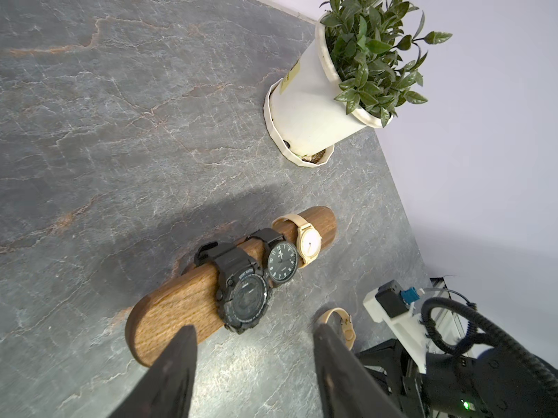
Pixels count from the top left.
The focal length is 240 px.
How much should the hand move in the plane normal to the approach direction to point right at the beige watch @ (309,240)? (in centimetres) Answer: Move 6.4 cm right and 5.9 cm down.
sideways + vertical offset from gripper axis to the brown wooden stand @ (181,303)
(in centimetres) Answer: Shift 5.2 cm left and 5.5 cm down.
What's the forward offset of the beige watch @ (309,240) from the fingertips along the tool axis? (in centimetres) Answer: 15.1 cm more.
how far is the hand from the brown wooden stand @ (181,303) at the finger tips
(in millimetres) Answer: Something like 100 mm.
